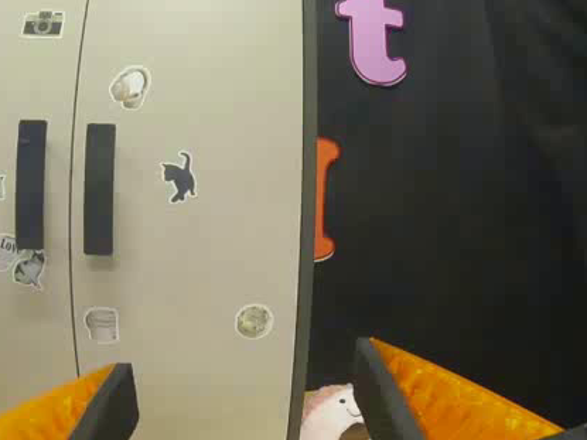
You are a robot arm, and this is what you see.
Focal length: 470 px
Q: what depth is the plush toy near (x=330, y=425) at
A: 79 centimetres
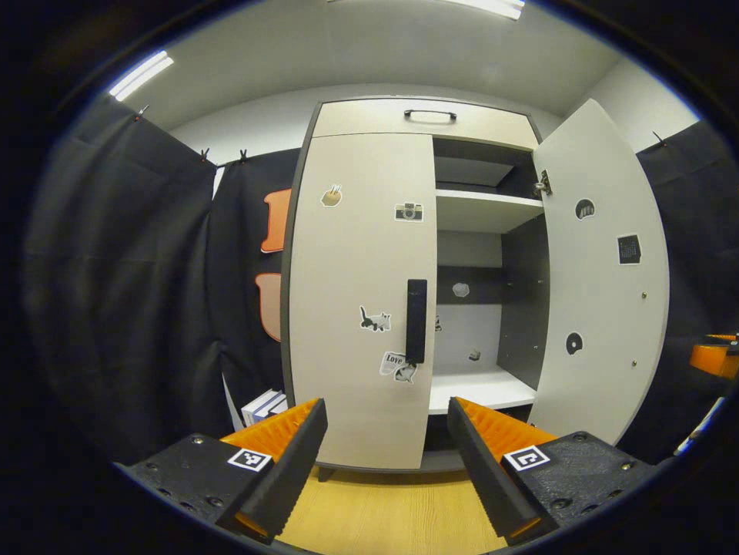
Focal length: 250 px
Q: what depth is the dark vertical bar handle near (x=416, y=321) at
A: 37 centimetres
